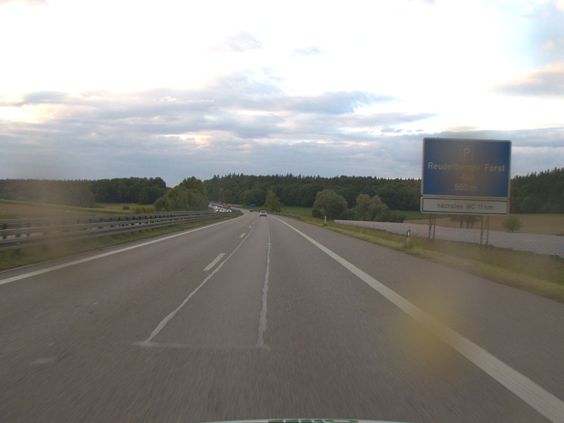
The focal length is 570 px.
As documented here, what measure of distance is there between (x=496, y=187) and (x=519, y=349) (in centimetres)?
2064

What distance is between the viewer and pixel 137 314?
8.33 m

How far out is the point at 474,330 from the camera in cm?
745

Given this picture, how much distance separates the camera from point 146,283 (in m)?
11.8

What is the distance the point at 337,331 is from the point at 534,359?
2281mm

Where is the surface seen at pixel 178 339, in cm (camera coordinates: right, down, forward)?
(-121, 144, 670)

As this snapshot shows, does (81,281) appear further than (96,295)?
Yes

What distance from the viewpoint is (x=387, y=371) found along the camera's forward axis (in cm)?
550

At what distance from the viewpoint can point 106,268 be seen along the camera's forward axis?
14817 millimetres

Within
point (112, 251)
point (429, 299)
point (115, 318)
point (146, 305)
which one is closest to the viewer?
point (115, 318)

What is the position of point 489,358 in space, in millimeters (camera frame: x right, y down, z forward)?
(2175, 1469, 5983)

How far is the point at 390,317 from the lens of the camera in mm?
8297

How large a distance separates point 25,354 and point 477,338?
5156 millimetres

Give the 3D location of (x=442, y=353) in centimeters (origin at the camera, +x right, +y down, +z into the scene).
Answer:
(175, 147, 618)

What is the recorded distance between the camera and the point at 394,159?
1024 inches

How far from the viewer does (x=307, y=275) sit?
44.5 feet

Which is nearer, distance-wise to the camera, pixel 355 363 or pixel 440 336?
pixel 355 363

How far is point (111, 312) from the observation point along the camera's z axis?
27.7 feet

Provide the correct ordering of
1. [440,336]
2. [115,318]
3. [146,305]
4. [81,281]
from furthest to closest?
[81,281] > [146,305] > [115,318] > [440,336]

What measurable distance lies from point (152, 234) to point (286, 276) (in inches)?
797

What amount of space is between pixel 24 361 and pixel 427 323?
5.05 meters

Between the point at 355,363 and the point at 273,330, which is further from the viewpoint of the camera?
the point at 273,330

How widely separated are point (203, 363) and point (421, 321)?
140 inches
